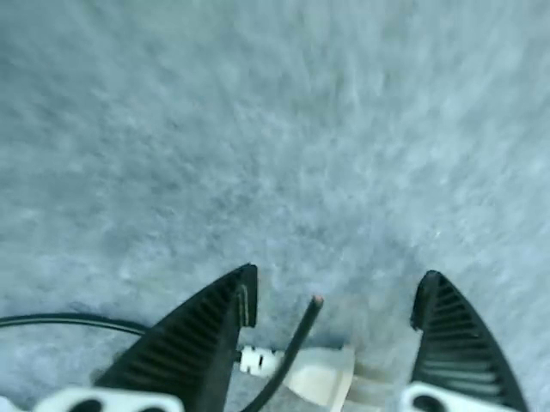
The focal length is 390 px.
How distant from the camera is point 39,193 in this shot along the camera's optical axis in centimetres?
12.7

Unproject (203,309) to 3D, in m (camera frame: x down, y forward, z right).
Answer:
(0.027, 0.103, -0.022)

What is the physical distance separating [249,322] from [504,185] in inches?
3.49

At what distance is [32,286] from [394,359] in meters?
0.137

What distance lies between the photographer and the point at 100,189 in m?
0.126

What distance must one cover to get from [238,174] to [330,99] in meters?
0.036

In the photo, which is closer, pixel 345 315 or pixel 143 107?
pixel 143 107

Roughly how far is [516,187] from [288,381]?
103 millimetres

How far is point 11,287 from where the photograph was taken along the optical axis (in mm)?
142

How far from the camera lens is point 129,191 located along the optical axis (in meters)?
0.126

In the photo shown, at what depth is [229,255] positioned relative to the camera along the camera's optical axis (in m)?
0.134

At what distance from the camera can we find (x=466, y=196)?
0.123 meters

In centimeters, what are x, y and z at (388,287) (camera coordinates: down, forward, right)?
(2.8, 13.7, 3.6)

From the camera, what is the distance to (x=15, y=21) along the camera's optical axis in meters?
0.106

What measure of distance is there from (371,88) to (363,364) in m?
0.103

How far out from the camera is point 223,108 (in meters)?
0.114

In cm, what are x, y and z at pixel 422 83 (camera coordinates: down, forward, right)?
(-3.5, 11.0, 3.9)

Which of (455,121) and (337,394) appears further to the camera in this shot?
(337,394)

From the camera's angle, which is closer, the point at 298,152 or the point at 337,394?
the point at 298,152

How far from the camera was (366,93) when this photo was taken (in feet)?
0.365

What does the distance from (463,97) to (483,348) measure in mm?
68
